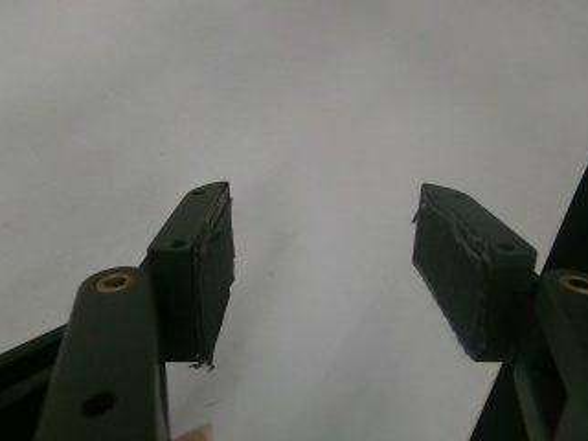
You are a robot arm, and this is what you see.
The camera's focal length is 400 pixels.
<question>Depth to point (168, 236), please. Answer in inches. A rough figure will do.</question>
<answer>about 3 in</answer>
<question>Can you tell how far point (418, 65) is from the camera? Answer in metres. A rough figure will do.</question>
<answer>about 0.23 m</answer>
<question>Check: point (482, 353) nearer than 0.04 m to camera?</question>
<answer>no</answer>
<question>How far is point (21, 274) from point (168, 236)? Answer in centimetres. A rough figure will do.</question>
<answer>about 9 cm</answer>
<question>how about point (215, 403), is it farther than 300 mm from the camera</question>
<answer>no</answer>
